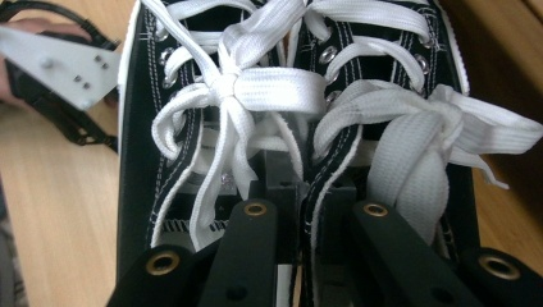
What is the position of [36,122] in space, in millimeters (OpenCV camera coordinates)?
(-298, -39, 350)

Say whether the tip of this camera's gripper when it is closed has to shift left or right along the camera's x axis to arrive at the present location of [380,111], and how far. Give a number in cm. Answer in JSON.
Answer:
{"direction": "right", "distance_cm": 2.5}

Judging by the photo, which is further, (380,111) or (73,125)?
(73,125)

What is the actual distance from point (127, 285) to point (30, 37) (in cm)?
21.3

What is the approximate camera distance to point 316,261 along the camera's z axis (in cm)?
7.9

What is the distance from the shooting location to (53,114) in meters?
0.24

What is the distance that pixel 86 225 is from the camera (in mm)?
322

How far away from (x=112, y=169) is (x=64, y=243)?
96 millimetres

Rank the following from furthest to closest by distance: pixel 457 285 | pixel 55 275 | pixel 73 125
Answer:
1. pixel 55 275
2. pixel 73 125
3. pixel 457 285

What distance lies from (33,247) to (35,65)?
0.763 ft

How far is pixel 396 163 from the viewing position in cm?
8.3

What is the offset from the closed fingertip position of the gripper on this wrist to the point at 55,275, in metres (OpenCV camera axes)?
(-0.247, 0.129, 0.193)

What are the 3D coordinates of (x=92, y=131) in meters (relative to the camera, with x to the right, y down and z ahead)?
(-0.166, -0.021, 0.258)

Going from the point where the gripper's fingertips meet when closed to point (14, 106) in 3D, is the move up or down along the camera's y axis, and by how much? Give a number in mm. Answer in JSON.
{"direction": "up", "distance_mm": 66}

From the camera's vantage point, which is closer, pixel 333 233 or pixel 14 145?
pixel 333 233

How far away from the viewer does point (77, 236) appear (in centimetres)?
31.8

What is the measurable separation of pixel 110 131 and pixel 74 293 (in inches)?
7.40

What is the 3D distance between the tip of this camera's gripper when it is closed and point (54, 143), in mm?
364

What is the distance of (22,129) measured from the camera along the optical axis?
34.6 cm

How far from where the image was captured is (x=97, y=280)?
30.7 centimetres

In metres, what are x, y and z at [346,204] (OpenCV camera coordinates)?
(0.022, 0.015, 0.080)

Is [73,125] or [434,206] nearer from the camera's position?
[434,206]

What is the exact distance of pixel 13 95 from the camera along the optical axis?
0.23 m

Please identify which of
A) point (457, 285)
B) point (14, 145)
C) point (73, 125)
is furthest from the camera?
point (14, 145)

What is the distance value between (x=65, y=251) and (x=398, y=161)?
0.37 m

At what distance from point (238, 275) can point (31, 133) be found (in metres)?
0.42

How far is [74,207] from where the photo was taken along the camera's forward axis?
12.84 inches
